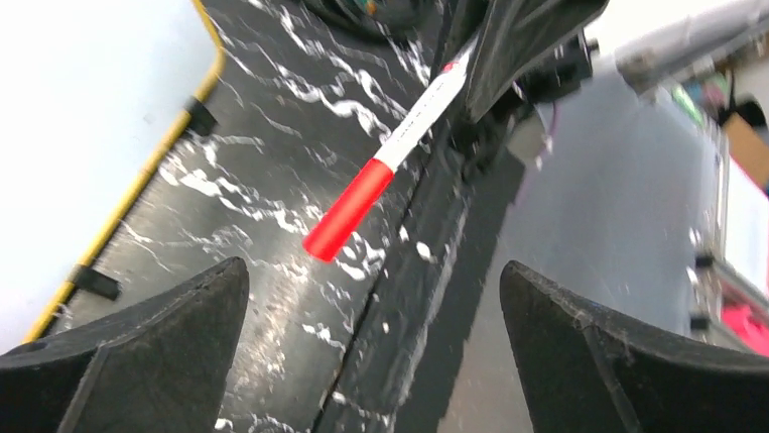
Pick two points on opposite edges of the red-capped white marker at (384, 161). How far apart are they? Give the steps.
Physical size ≈ 10.5 cm
Edge pixels: (313, 255), (477, 39)
Size in the image = sqrt((477 - 313)^2 + (255 - 39)^2) = 271 px
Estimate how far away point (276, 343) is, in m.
0.37
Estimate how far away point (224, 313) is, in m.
0.12
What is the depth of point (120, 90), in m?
0.29
